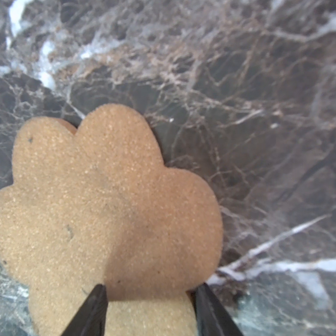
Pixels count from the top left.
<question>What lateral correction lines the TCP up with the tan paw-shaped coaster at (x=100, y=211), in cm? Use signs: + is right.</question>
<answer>-2.1</answer>
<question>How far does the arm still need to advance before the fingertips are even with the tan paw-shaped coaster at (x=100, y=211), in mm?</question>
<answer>15</answer>
